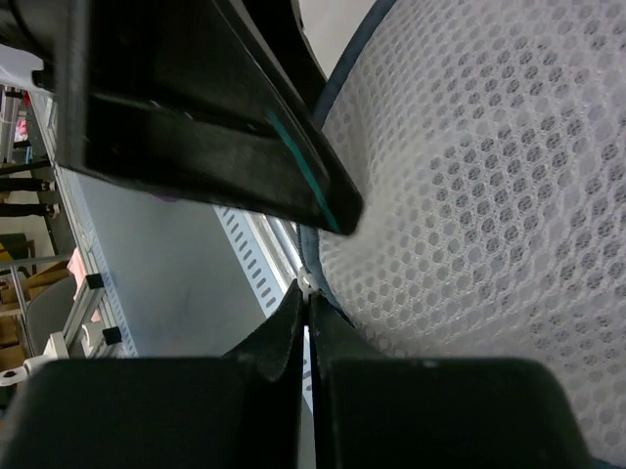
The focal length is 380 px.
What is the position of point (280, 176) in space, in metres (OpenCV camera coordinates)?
(-0.009, -0.017, 0.111)

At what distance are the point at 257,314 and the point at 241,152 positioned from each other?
0.304m

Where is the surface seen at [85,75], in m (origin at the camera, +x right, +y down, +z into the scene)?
(-0.059, -0.042, 0.100)

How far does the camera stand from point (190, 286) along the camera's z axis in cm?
48.4

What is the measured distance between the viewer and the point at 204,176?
116 mm

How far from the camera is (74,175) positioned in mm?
762

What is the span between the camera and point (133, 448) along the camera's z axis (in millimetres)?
30

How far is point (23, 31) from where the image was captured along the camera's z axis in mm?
140

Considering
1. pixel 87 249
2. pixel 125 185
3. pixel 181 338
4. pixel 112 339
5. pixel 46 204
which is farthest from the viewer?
pixel 46 204

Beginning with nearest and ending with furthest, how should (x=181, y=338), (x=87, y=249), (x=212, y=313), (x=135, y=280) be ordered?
(x=212, y=313) < (x=181, y=338) < (x=135, y=280) < (x=87, y=249)

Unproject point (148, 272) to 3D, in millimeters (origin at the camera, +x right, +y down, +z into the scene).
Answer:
(-243, 55, 568)

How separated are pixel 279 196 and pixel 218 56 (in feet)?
0.137

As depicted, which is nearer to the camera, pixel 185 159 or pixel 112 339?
pixel 185 159

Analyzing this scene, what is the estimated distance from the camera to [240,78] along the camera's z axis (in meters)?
0.105

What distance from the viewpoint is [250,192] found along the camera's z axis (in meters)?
0.115

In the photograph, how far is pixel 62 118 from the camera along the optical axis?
0.102 metres

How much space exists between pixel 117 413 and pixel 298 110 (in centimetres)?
8.8

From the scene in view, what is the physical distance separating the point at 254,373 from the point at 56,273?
3184 millimetres

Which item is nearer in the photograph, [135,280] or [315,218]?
[315,218]

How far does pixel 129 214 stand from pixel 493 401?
25.11 inches

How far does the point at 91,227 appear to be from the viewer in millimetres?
723
